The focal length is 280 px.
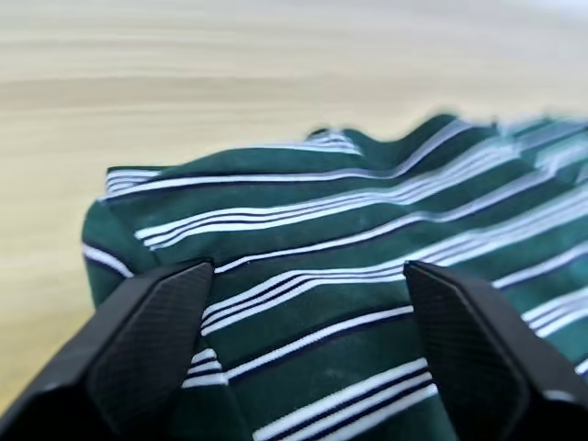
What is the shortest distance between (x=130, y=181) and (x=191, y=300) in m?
0.052

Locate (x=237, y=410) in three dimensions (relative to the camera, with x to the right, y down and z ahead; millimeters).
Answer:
(-17, 47, 77)

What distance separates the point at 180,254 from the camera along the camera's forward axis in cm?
9.6

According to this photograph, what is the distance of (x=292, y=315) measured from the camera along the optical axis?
0.302 ft

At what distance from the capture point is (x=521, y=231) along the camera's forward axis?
13.8 cm

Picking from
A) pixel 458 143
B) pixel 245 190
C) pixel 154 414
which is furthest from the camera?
pixel 458 143

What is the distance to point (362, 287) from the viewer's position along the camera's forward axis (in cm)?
10.3

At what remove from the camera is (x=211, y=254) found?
0.321ft

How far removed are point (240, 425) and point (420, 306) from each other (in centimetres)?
6.1

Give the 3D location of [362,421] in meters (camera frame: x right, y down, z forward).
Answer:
(0.018, 0.053, 0.080)

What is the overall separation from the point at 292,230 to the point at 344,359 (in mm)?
51

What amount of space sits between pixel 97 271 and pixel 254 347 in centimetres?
5.4

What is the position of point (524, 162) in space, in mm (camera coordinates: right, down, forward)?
(136, -47, 169)

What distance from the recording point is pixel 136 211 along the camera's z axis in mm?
97

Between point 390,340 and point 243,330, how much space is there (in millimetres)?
49

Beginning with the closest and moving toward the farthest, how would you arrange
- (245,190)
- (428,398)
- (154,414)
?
(154,414) < (428,398) < (245,190)

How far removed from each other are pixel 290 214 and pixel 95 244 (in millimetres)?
67

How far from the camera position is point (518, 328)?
5.8 centimetres

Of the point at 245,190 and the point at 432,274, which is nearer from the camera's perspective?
the point at 432,274

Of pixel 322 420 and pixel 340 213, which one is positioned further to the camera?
pixel 340 213

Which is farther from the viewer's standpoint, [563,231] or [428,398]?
[563,231]

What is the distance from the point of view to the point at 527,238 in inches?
5.37

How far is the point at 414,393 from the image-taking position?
0.280 feet
